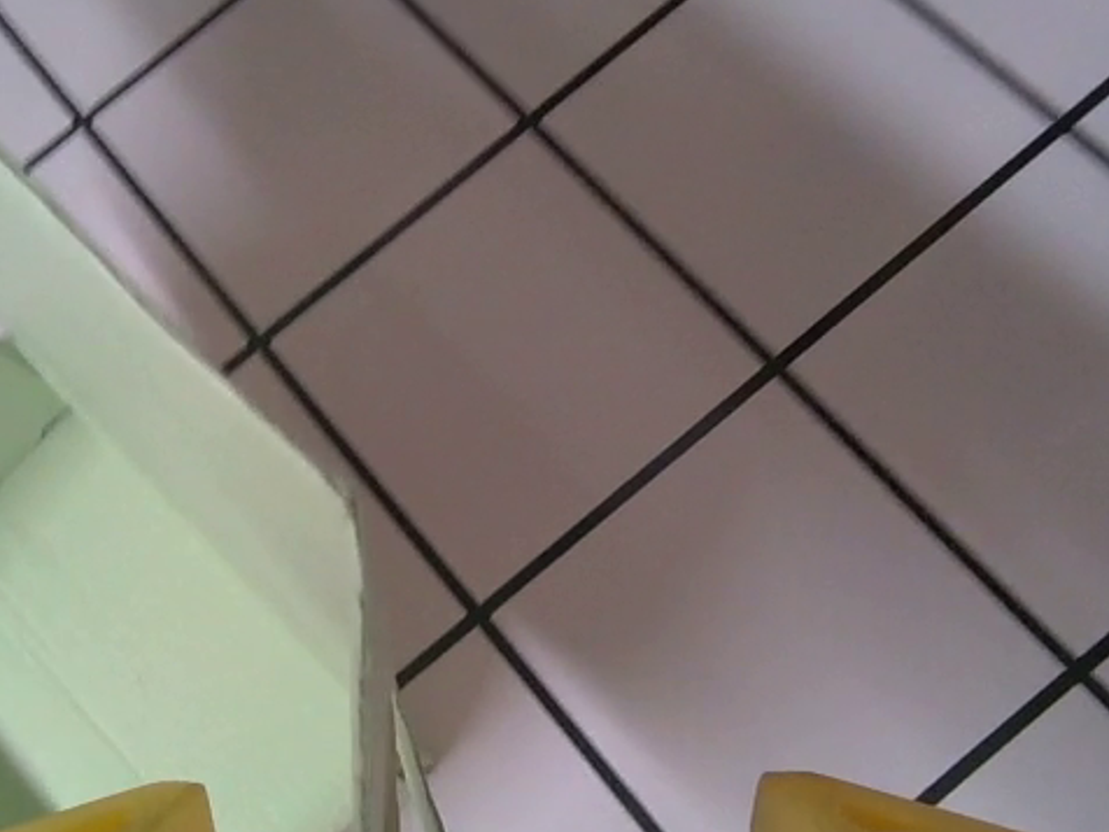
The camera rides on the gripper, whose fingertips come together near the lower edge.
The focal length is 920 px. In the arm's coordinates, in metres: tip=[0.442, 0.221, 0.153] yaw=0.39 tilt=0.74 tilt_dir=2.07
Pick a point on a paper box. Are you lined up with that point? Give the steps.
Paper box: at (80, 590)
Going straight down, the gripper lands at: (539, 774)
Error right in the picture ≈ -0.124 m
Error up in the picture ≈ 0.051 m
Picture right, in the arm's axes = (cos(yaw), sin(yaw)) = (cos(0.39), sin(0.39)) = (0.925, 0.380)
Picture up, in the arm's axes = (-sin(yaw), cos(yaw)) = (-0.380, 0.925)
Move = error right * picture right + error up * picture up = -0.124 * (0.925, 0.380) + 0.051 * (-0.380, 0.925) = (-0.134, 0.000) m
Target = tip + move = (0.442, 0.221) + (-0.134, 0.000) = (0.308, 0.221) m
Length of the move = sqrt((-0.134)^2 + 0.000^2) = 0.134 m
Lined up (within 0.02 m)? 0.134 >= 0.02, so no
